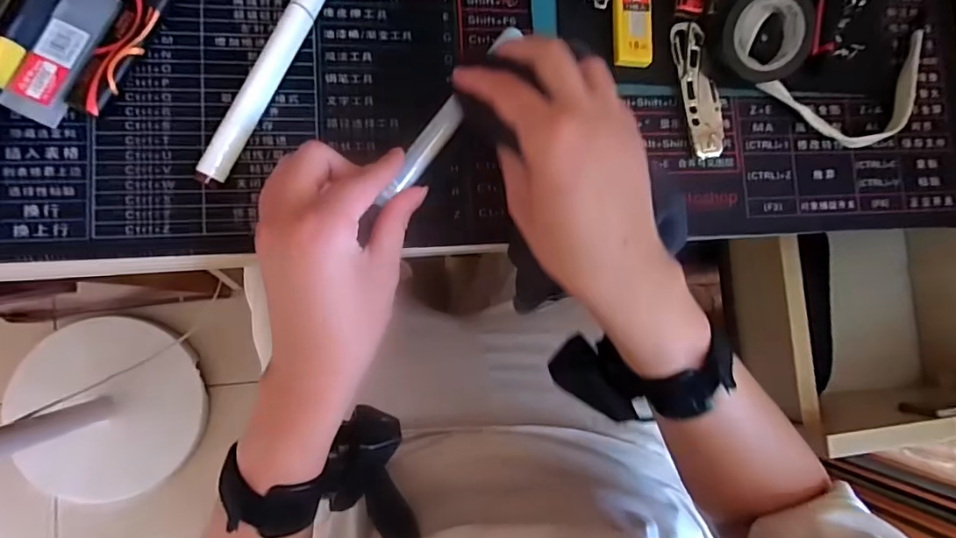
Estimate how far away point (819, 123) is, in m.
0.336
